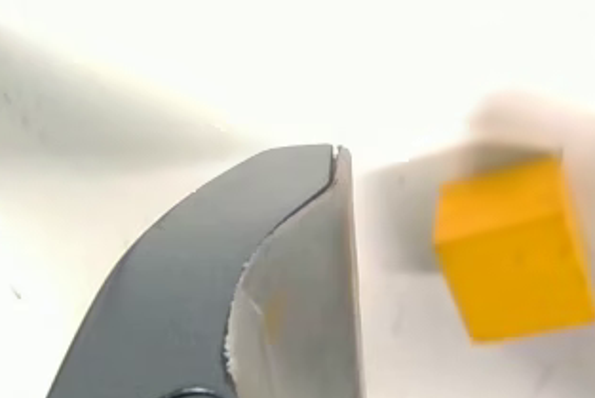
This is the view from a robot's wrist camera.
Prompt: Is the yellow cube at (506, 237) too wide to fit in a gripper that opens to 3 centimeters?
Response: yes

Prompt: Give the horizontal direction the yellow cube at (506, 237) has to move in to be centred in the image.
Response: left

